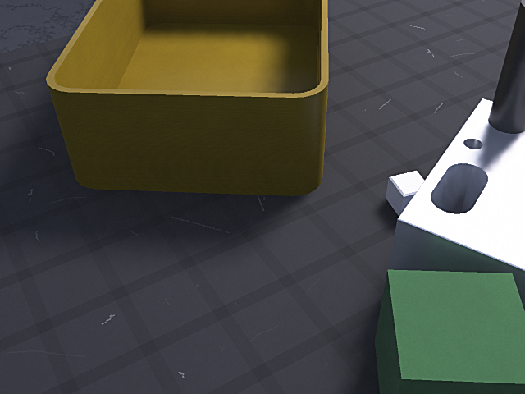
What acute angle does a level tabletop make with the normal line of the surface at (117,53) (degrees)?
approximately 0°
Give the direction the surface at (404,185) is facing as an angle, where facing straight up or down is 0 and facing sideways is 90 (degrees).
approximately 0°
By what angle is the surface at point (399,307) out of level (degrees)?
approximately 0°
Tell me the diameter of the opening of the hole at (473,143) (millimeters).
approximately 10mm
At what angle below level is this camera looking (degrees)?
approximately 42°
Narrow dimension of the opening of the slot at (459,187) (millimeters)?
approximately 21mm
